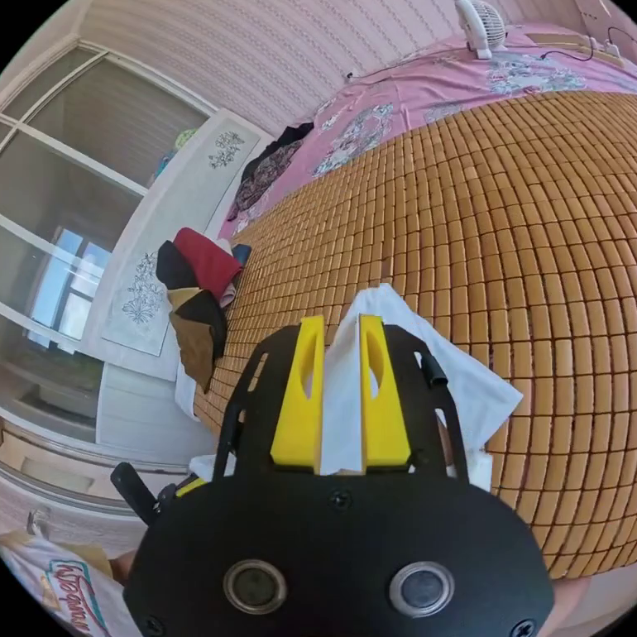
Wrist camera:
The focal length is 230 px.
What's the z-distance of point <183, 447> from the camera, in cm? Format: JSON
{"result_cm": 118.0}
Is the camera closer to point <480, 316> than to point <391, 193>? Format: JSON
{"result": true}
distance camera point <495, 323>
Measure in cm. Format: JSON
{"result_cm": 21.1}
